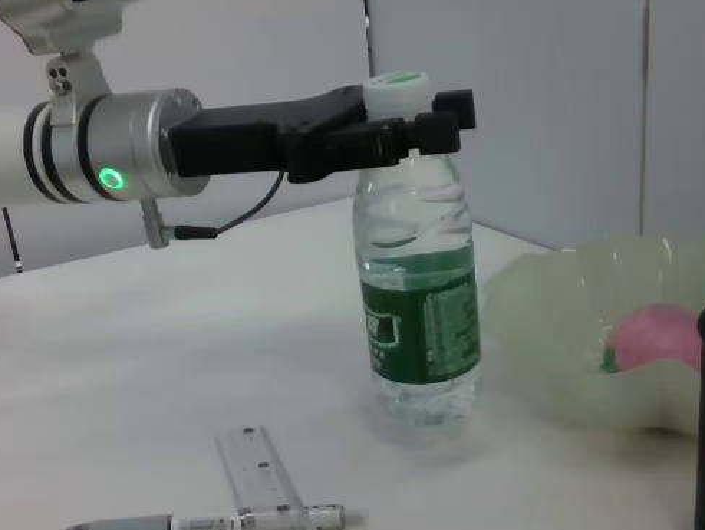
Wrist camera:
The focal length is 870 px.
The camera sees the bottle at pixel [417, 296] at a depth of 43.2 centimeters.
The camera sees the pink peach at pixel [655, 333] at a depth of 45.9 centimeters.
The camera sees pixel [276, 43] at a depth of 90.9 centimeters.
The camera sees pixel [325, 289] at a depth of 72.0 centimeters.
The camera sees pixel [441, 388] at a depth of 44.8 centimeters.
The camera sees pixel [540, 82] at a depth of 72.1 centimeters.
